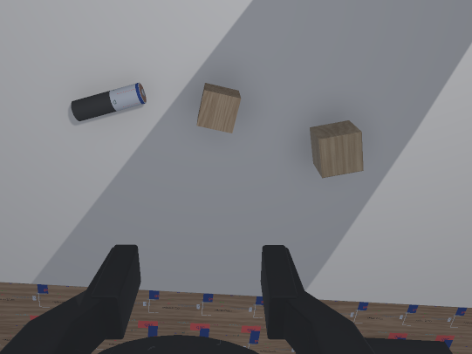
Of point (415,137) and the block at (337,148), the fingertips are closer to the block at (337,148).
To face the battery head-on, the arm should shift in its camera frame up.
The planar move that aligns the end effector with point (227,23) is 11 mm to the right and 81 mm up.
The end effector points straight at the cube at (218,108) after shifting 3 mm to the right and 7 mm up.
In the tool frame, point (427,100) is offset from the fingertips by 222 mm to the right, 4 mm up and 280 mm forward.
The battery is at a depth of 384 mm.
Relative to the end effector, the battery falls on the left.
